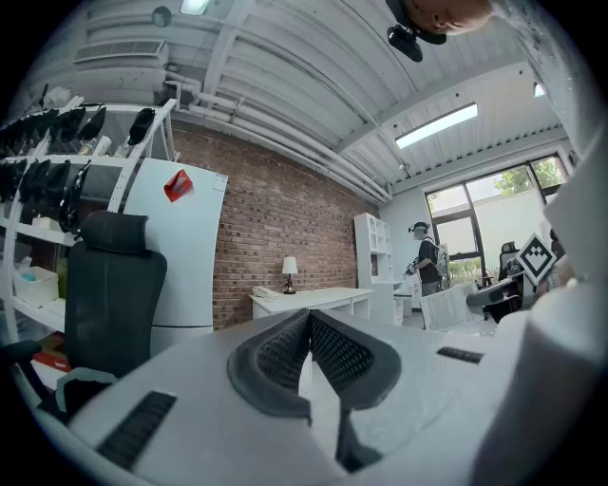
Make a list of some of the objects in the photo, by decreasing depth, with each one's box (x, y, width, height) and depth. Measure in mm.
white bookshelf: [354, 214, 49, 112], 2226 mm
table lamp: [282, 256, 15, 39], 1403 mm
beige telephone: [253, 287, 26, 15], 1122 mm

